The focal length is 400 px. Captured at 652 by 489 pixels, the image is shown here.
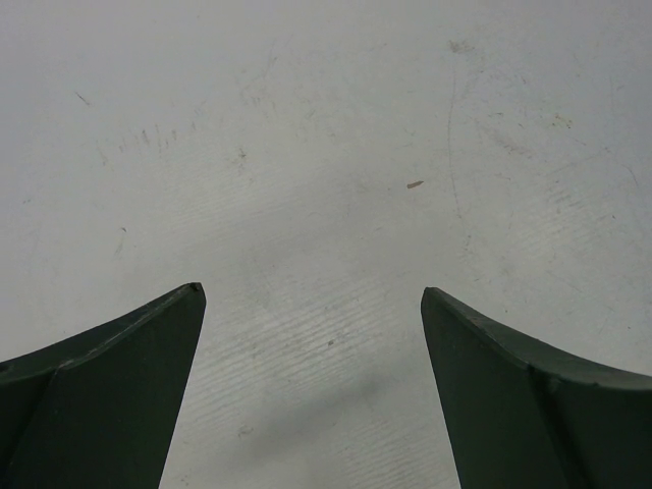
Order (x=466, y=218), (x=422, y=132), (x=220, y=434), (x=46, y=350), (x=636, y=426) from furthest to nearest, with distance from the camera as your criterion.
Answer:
(x=422, y=132) → (x=466, y=218) → (x=220, y=434) → (x=46, y=350) → (x=636, y=426)

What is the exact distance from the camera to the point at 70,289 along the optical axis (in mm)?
255

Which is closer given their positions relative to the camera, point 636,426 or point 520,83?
point 636,426

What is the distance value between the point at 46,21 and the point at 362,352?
35.8 centimetres

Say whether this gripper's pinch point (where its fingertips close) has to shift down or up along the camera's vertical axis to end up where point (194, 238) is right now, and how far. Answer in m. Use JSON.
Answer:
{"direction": "up", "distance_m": 0.024}

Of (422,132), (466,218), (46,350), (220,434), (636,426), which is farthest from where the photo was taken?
(422,132)

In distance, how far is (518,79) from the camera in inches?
12.07

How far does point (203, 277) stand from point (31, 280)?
0.11 metres

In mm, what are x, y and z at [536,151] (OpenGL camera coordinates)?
(154, 71, -287)

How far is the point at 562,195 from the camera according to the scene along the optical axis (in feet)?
0.91

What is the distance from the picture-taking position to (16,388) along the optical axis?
62 millimetres

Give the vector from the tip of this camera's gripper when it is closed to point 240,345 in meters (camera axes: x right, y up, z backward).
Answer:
(-0.046, -0.042, -0.096)

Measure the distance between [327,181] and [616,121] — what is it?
0.22m

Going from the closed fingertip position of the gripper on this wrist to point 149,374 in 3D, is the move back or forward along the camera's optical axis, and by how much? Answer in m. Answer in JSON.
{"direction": "back", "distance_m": 0.043}

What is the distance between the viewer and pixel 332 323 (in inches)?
9.82

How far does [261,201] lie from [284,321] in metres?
0.08

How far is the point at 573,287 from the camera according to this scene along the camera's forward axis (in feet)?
0.84

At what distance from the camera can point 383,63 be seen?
12.22 inches

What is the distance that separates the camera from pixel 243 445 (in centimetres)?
22.8

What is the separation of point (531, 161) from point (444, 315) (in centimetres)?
21.6

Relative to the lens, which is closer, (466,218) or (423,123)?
(466,218)

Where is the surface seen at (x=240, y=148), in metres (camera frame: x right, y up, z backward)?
(-0.059, 0.072, -0.287)

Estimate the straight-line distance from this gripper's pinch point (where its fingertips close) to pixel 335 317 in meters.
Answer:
0.10

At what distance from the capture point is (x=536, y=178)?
28.1cm

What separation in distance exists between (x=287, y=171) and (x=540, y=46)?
0.23 meters

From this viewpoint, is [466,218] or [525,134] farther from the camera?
[525,134]

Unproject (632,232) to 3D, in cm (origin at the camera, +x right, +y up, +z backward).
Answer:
(20.9, 1.1, -26.8)
